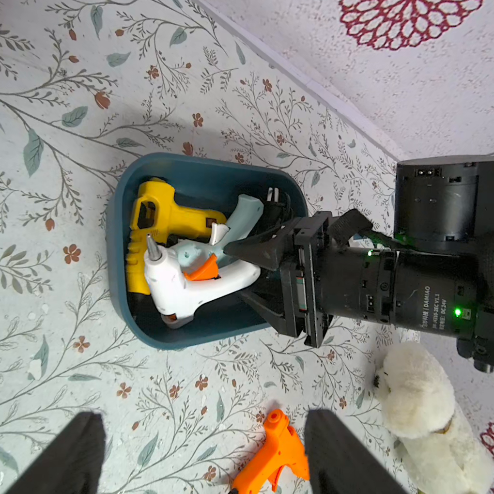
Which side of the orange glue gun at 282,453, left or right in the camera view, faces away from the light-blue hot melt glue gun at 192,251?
right
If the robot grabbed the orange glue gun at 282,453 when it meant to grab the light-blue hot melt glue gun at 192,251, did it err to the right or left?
right
